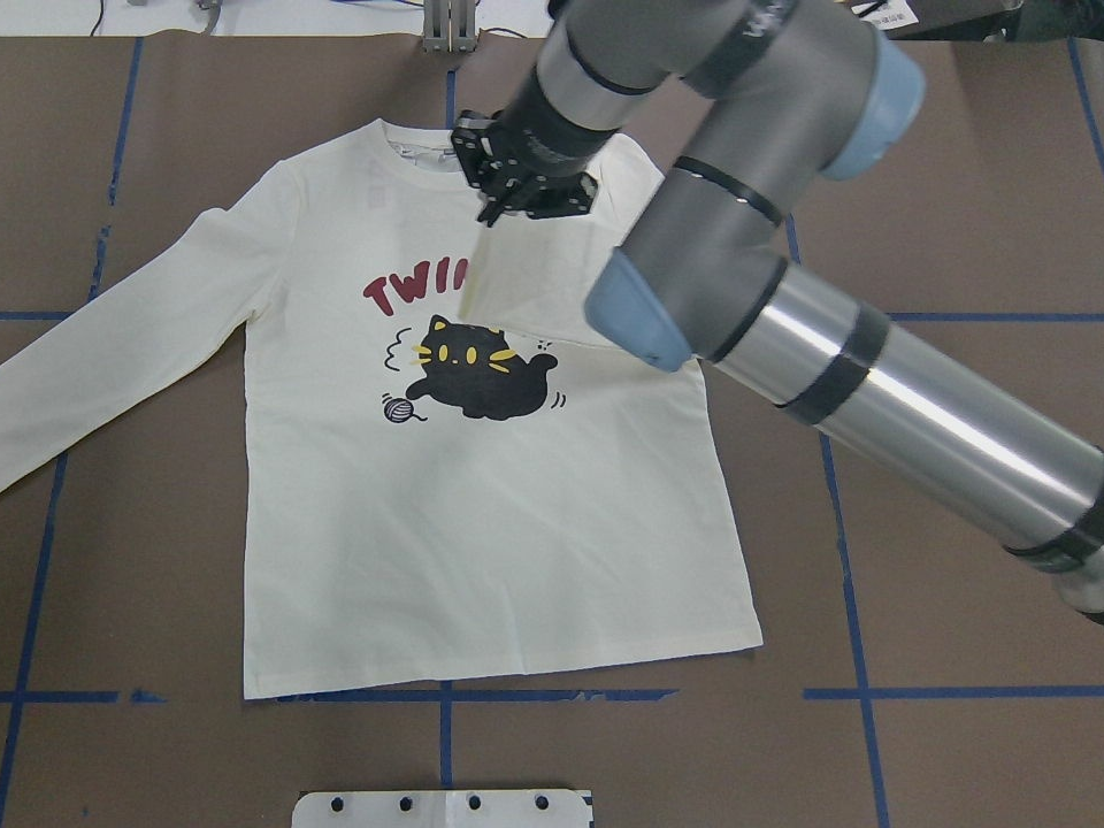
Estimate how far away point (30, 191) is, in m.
0.949
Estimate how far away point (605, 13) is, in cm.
110.9
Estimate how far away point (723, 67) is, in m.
0.460
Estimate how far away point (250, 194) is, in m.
0.950
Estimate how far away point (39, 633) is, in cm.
77.4
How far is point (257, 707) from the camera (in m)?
0.753
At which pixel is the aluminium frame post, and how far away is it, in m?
(447, 25), 0.991 m
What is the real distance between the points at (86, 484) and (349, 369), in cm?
29.2
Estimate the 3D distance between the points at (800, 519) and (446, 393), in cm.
38.8
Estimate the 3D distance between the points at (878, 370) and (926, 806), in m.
0.503
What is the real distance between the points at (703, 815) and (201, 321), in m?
0.709
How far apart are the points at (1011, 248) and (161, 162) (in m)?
1.010
